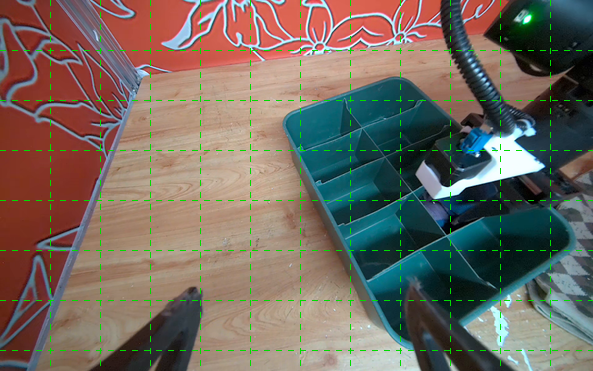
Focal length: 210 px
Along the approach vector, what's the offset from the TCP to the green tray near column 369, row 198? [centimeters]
22.6

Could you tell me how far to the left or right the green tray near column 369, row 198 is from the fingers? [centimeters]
11.5 to the right

